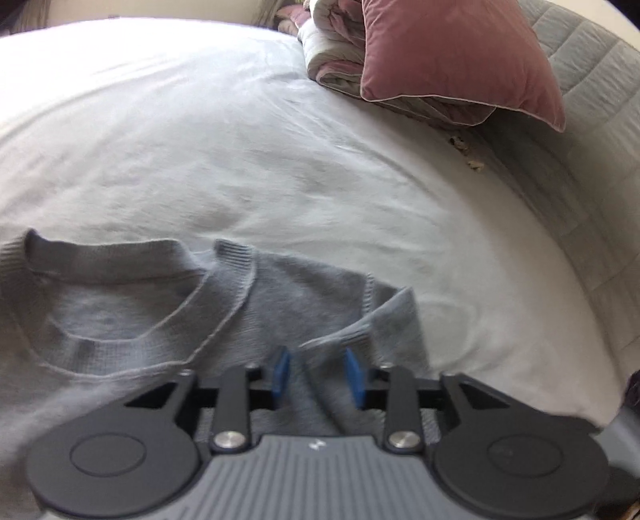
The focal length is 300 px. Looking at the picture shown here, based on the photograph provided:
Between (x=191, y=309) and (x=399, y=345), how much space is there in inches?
4.93

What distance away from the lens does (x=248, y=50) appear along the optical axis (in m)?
0.52

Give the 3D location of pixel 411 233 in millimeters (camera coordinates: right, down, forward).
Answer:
(93, -48, 283)

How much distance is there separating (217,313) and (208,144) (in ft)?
0.62

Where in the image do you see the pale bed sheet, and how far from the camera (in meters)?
(279, 140), 0.300 meters

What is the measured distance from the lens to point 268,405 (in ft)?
0.32

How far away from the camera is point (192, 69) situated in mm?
365

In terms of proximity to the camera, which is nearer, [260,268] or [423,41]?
[260,268]

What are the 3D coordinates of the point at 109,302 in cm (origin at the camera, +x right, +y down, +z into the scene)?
(-11.7, 1.2, 13.8)

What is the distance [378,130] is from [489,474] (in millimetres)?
481

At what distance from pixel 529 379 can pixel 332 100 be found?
504mm

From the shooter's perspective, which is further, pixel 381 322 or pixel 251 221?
pixel 251 221

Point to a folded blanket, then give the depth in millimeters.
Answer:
(332, 60), 485 millimeters

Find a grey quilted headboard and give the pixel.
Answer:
(580, 120)

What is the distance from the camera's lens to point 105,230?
0.537ft

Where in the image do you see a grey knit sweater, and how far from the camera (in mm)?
[120,319], 131 mm

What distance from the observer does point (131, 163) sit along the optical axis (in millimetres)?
205

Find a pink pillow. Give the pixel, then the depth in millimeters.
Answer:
(461, 60), 330 millimeters

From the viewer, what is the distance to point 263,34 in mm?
698

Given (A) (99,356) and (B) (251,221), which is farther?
(B) (251,221)

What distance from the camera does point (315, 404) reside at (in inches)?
5.93

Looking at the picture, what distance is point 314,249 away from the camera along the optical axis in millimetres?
221
